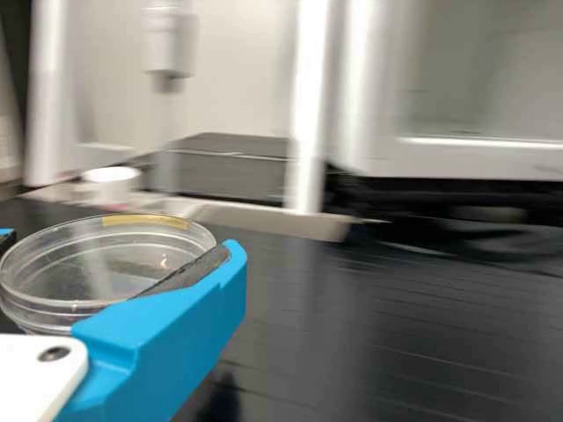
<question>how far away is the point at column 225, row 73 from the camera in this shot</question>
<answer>1149 millimeters.</answer>
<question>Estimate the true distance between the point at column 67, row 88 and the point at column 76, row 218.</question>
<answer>About 192 millimeters apart.</answer>
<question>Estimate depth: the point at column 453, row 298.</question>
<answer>Close to 253 millimeters.</answer>
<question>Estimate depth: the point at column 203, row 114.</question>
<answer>Looks like 1201 millimeters.</answer>
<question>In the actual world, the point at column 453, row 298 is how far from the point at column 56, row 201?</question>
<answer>I'd say 359 millimeters.</answer>
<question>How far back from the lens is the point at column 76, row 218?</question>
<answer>343 millimeters, roughly.</answer>
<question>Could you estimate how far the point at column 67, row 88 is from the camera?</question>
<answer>450 millimeters, roughly.</answer>
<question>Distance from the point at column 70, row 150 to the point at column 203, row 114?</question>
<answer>Looks like 768 millimeters.</answer>
